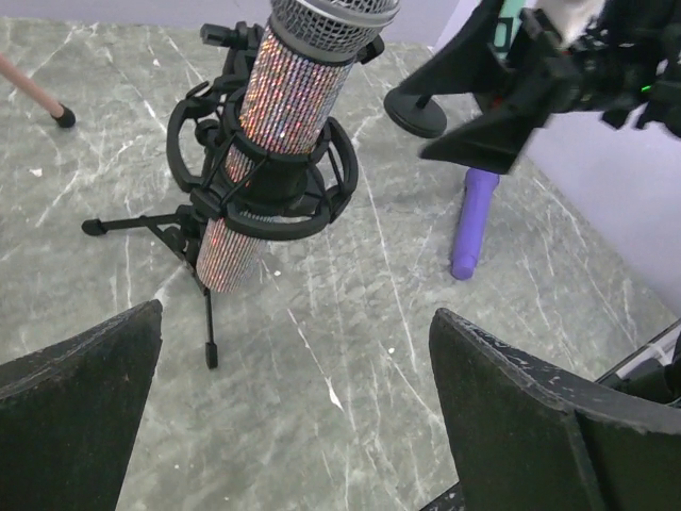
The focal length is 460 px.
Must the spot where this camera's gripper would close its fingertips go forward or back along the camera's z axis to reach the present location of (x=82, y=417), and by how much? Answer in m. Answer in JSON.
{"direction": "back", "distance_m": 0.054}

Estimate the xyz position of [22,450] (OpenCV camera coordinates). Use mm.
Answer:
(-54, 33, 75)

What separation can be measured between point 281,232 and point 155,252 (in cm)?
27.4

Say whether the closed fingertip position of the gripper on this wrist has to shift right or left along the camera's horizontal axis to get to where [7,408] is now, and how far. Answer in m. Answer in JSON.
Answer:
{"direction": "left", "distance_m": 0.039}

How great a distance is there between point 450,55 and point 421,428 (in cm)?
35.3

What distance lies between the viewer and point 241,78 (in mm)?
237

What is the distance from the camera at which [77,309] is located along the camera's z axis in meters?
0.374

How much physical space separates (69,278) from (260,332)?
0.175 meters

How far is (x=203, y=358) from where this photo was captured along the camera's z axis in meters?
0.394

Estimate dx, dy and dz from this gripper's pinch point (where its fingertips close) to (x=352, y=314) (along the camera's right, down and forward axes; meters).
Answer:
(0.027, 0.044, 0.338)

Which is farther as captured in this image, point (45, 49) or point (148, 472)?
point (45, 49)

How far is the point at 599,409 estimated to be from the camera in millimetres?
72

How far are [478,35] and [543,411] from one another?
427 mm

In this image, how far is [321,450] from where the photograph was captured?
1.271 feet

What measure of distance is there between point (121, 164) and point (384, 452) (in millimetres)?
396

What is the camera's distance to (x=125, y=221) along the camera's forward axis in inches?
17.11

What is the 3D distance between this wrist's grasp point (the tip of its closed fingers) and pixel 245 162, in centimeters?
9.2

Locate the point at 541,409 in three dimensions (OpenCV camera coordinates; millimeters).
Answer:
(33, 26, 78)

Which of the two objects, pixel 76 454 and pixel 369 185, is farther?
pixel 369 185

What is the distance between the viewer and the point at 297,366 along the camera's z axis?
0.425m

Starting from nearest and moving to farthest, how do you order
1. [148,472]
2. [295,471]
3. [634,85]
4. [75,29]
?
[148,472] < [295,471] < [634,85] < [75,29]

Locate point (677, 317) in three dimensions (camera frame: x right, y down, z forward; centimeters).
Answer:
(54.1, 10.0, 76.5)

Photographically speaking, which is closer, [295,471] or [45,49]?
[295,471]

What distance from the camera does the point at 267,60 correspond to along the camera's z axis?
18.2cm

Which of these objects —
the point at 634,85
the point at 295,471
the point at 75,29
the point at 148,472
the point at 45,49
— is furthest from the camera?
the point at 75,29

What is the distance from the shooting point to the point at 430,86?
46.2 cm

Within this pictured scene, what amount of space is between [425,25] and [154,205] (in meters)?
0.745
